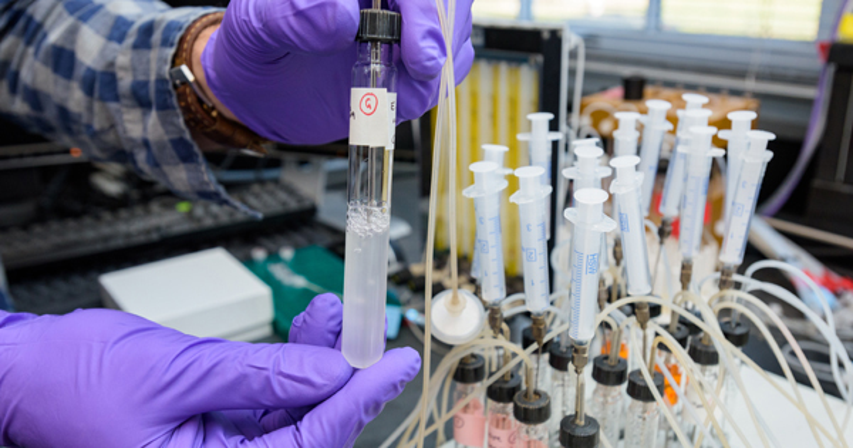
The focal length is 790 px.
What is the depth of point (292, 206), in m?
0.893
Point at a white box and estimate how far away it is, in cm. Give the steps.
Position in the image: (195, 295)
Edge pixels: (98, 280), (272, 306)
Span in the image = √((272 − 98)² + (306 − 280)²) = 176 px
Actual span ≈ 14.1 cm
Depth = focal length × actual span ÷ span in the image = 790 × 14.1 ÷ 176 = 63.3 cm
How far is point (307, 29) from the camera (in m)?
0.380
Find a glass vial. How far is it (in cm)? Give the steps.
Position in the image: (370, 187)
Edge pixels: (361, 366), (378, 10)
Span in the image = √((378 − 361)² + (366 − 10)²) = 356 px
Actual span ≈ 17.1 cm
Depth = focal length × actual span ÷ span in the image = 790 × 17.1 ÷ 356 = 37.9 cm
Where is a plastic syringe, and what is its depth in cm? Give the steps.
Position in the image: (586, 259)
Edge pixels: (580, 344), (590, 188)
Span in the image = √((590 − 580)² + (344 − 188)²) = 156 px
Actual span ≈ 7.8 cm
Depth = focal length × actual span ÷ span in the image = 790 × 7.8 ÷ 156 = 39.5 cm
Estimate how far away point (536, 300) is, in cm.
42.9
